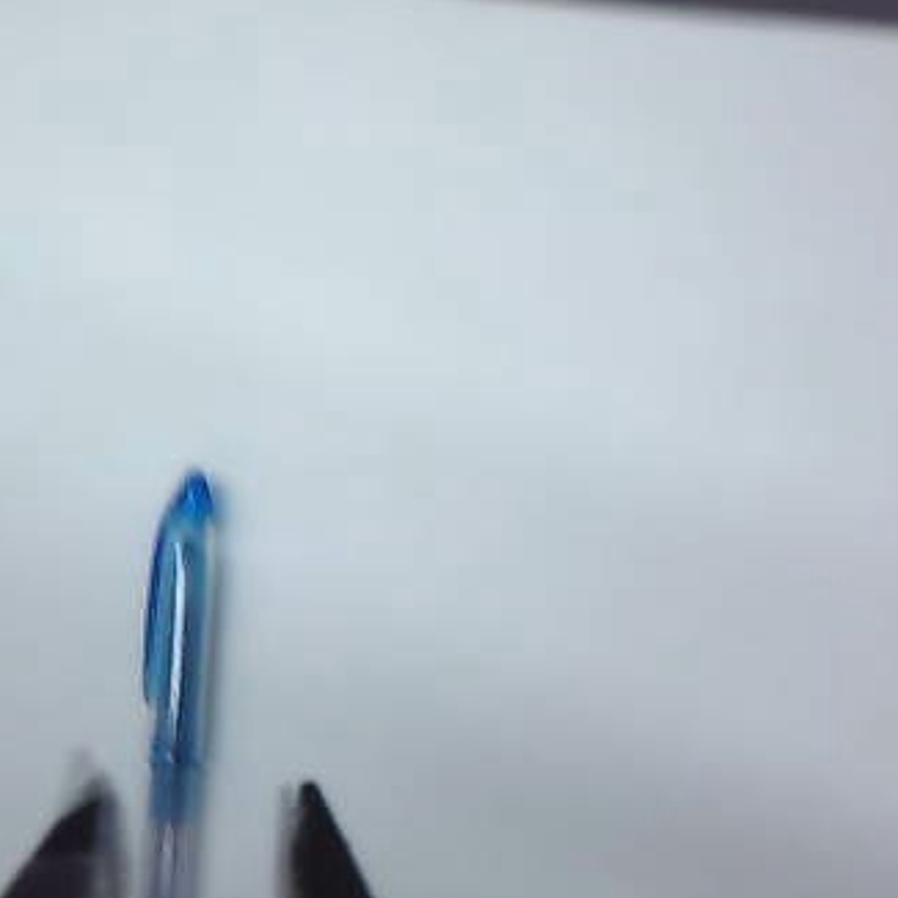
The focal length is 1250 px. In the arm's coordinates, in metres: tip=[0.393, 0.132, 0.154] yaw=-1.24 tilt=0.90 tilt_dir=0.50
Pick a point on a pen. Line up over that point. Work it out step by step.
Pen: at (177, 610)
Going straight down, the gripper lands at: (466, 777)
Error right in the image ≈ -0.067 m
Error up in the image ≈ 0.036 m
Image right, in the arm's axes = (cos(yaw), sin(yaw)) = (cos(-1.24), sin(-1.24)) = (0.325, -0.946)
Image up, in the arm's axes = (-sin(yaw), cos(yaw)) = (0.946, 0.325)
Move = error right × image right + error up × image up = -0.067 × (0.325, -0.946) + 0.036 × (0.946, 0.325) = (0.012, 0.075) m
Goal = tip + move = (0.393, 0.132) + (0.012, 0.075) = (0.405, 0.207) m
Length of the move = √(0.012² + 0.075²) = 0.076 m
Already lined up (within 0.02 m)? 0.076 ≥ 0.02, so no
